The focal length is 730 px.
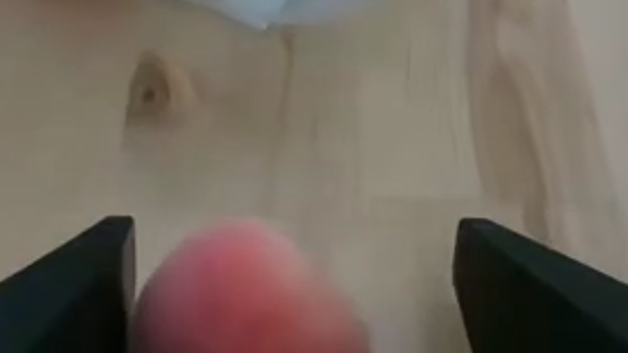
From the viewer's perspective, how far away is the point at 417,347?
120 millimetres

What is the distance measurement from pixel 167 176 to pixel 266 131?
2.1cm

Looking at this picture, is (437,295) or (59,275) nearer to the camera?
(59,275)

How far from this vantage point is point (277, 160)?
136 millimetres

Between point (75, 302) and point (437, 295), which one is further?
point (437, 295)

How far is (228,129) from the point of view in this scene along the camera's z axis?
0.139 meters

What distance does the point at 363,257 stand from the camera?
0.127 metres

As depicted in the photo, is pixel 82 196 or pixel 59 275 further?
pixel 82 196

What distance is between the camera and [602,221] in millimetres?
133

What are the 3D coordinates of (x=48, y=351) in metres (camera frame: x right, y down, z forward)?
(-0.026, 0.017, 0.069)

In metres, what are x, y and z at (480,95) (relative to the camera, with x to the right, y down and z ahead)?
(0.032, -0.016, 0.144)

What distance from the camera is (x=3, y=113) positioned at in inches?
5.37

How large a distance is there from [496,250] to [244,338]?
0.034 metres

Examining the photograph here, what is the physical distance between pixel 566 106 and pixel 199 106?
0.070 metres

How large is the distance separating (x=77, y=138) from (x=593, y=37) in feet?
0.346

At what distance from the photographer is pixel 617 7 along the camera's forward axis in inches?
6.23

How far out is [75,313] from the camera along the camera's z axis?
3.01 inches

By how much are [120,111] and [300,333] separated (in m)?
0.066

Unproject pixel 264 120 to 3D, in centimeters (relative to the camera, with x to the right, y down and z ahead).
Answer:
(-1.0, -1.1, 14.0)

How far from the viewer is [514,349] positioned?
0.093m

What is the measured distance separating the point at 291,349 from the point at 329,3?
0.259ft
